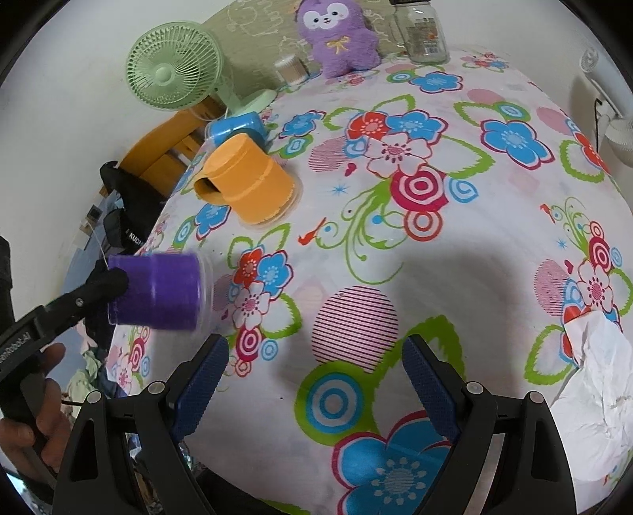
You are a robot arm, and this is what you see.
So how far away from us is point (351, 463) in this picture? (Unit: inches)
4.4
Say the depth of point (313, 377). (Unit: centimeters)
14.9
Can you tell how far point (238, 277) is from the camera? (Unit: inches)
8.8
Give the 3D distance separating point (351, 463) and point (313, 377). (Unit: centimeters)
6.3
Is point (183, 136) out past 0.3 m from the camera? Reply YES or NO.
YES
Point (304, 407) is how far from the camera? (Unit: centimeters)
14.1
